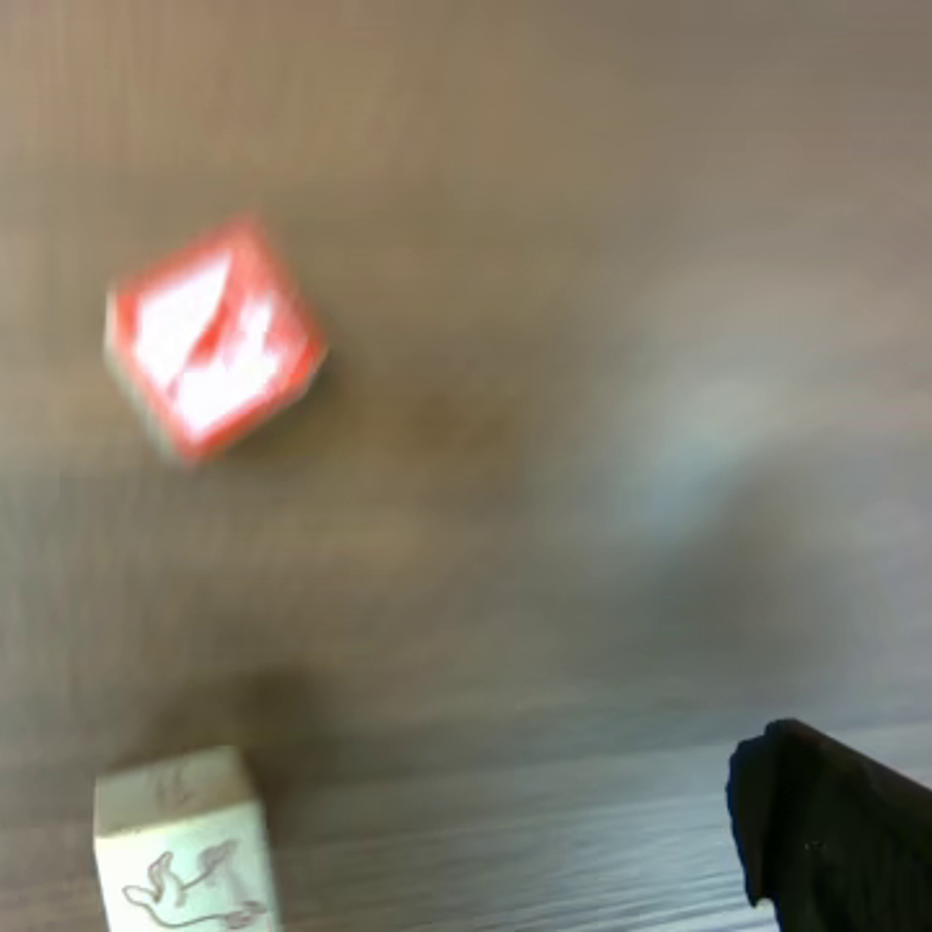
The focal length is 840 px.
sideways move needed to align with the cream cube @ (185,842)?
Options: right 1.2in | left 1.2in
left 1.2in
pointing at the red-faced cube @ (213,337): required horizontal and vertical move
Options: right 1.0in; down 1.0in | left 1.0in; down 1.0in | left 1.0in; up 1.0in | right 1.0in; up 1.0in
left 1.0in; up 1.0in
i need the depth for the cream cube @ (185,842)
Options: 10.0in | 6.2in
6.2in
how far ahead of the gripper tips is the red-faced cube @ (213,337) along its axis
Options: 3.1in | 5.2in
3.1in
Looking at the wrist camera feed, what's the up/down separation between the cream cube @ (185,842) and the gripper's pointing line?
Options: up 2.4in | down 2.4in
down 2.4in
